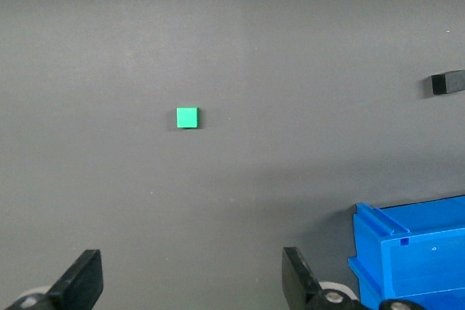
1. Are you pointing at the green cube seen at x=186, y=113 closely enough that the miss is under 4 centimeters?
nope
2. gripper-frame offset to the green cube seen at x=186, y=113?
3.7 centimeters left; 9.7 centimeters up; 39.7 centimeters forward
